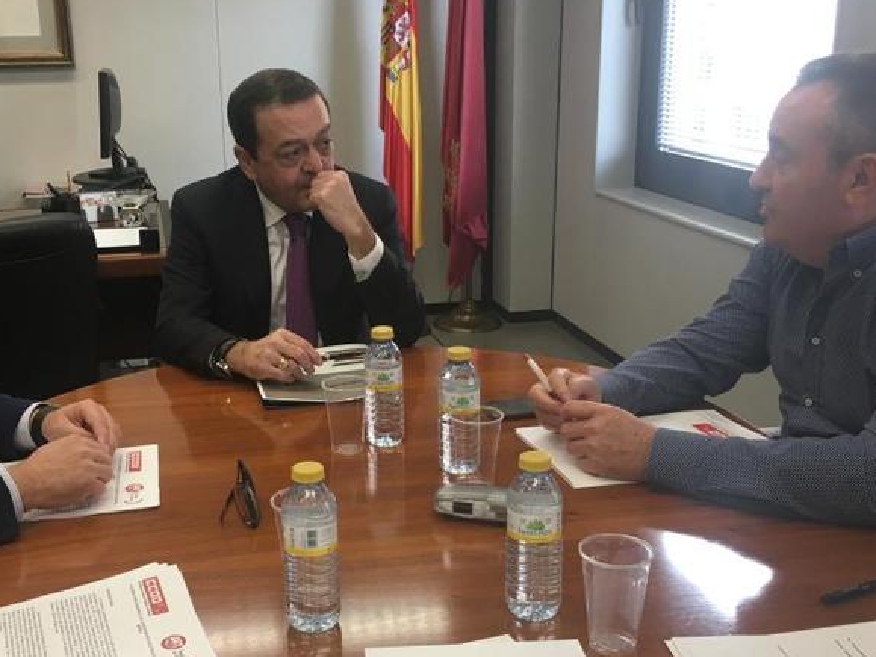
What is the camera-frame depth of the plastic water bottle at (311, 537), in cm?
106.0
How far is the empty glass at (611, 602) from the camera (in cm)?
102.0
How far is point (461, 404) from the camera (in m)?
1.475
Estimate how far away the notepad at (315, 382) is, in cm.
181.4
